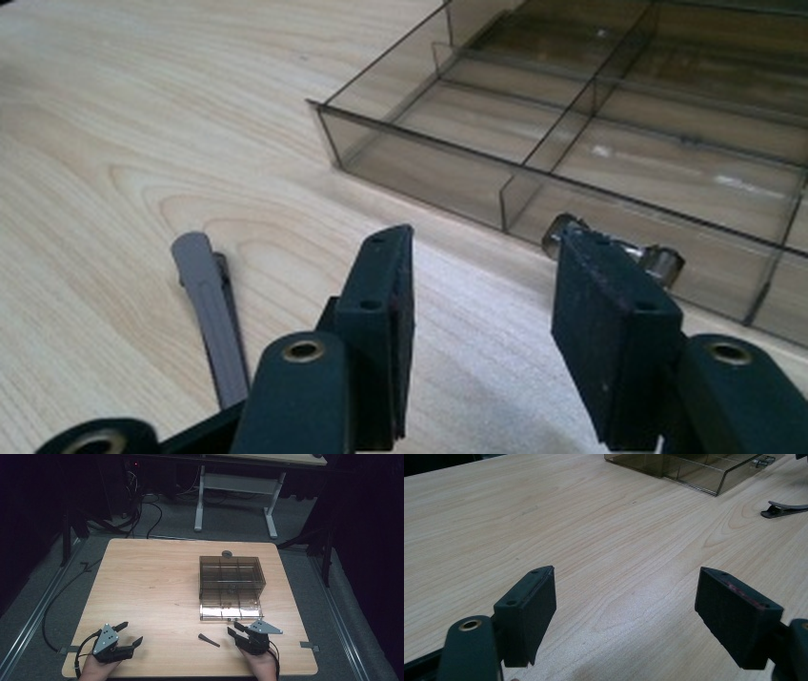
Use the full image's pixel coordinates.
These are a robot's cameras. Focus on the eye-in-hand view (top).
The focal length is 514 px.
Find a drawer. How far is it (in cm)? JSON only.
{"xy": [675, 170], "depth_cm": 17.2}
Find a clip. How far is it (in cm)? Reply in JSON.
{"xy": [215, 316], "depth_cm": 15.7}
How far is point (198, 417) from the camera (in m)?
0.134
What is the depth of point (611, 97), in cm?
20.5
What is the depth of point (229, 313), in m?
0.157
